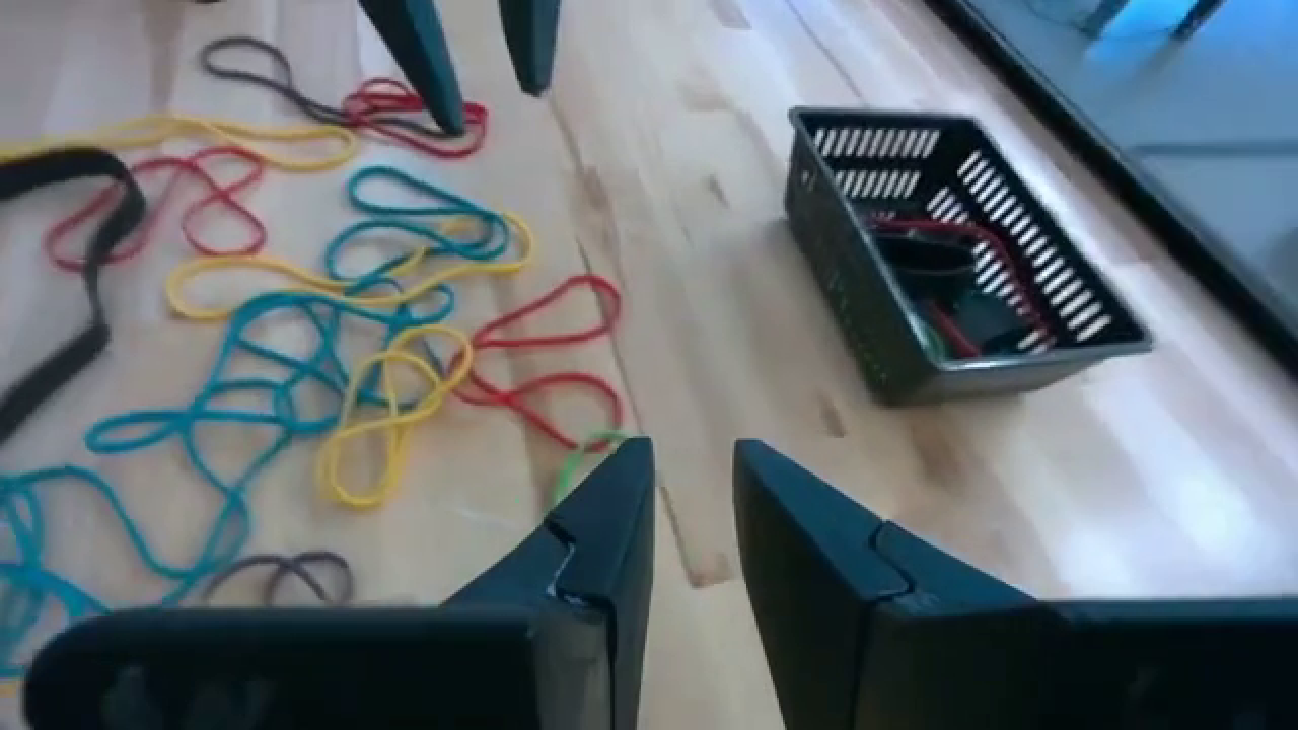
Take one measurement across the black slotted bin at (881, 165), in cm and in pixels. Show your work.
Physical span ≈ 11.3 cm
Edges: (828, 301), (1033, 198)
Span in pixels = √((1033 − 828)² + (301 − 198)²) = 229 px
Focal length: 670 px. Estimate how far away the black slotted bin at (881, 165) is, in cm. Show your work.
Depth = focal length × physical span / span in pixels = 670 × 11.3 / 229 = 33.1 cm
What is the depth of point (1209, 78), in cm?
260.0
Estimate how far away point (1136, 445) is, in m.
0.303
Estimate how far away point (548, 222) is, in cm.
31.6
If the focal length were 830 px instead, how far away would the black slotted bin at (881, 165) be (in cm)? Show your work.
Depth = focal length × physical span / span in pixels = 830 × 11.3 / 229 = 41.0 cm
